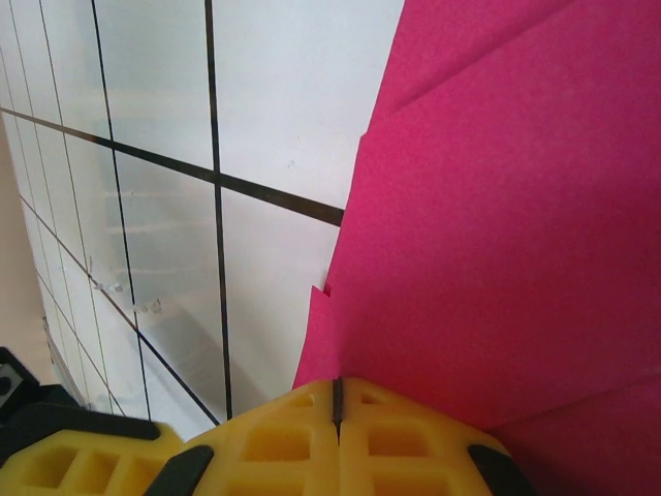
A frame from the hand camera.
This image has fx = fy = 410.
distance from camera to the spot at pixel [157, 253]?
175 millimeters, roughly.
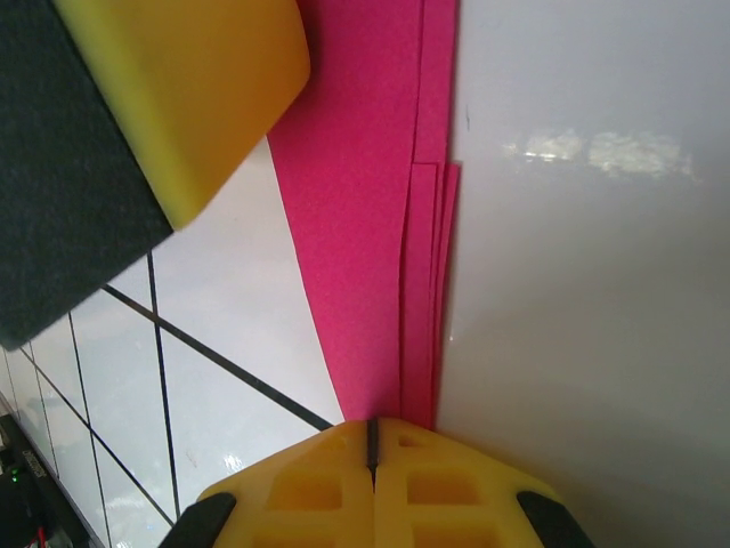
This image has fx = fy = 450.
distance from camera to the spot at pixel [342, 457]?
74 millimeters, roughly.
